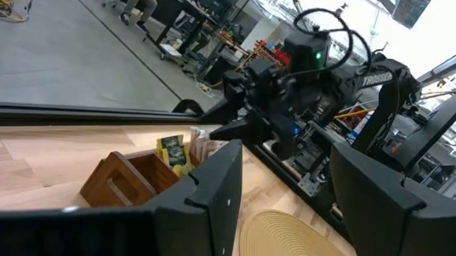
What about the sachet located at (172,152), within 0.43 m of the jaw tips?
yes

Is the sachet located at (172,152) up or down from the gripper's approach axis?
down

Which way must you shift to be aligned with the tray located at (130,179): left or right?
left

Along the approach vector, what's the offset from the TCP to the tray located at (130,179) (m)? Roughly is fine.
0.16 m

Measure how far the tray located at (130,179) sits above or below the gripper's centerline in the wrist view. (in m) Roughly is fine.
down by 0.13 m

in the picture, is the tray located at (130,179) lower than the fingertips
yes

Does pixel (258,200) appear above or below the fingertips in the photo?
below

